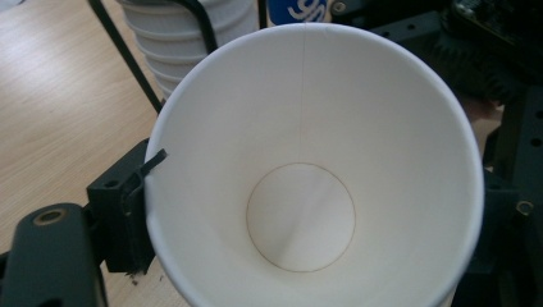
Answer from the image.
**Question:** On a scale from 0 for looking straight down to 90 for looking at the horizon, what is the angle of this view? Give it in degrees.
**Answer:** 34°.

